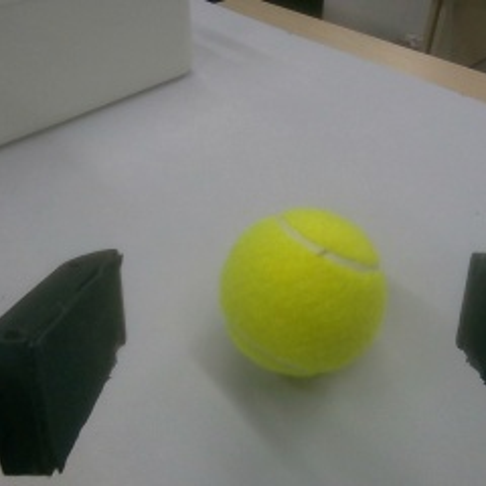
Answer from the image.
What is the distance between the camera and the ball @ [302, 294]? In mm, please. Tell me briefly.

Maybe 153 mm.

Width across the ball @ [302, 294], please. In mm, please. Tell me briefly.

My estimate is 62 mm.

